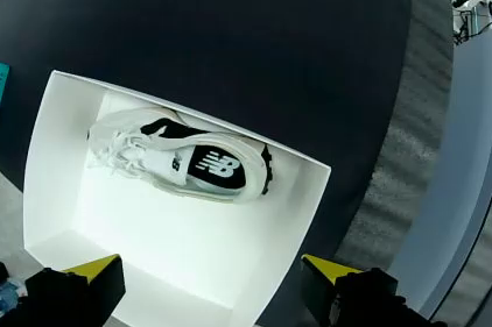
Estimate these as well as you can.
Query: Is the shoe closer to the image's left edge than to its right edge?
Result: yes
Query: When handing tools across in bottom-to-top image order, which of the shoe or the white shoebox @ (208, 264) passes over first?
Result: the white shoebox
Query: If this photo were placed immediately to the left of another photo, would the shoe be closer to the join than to this photo's outer edge?
Result: no
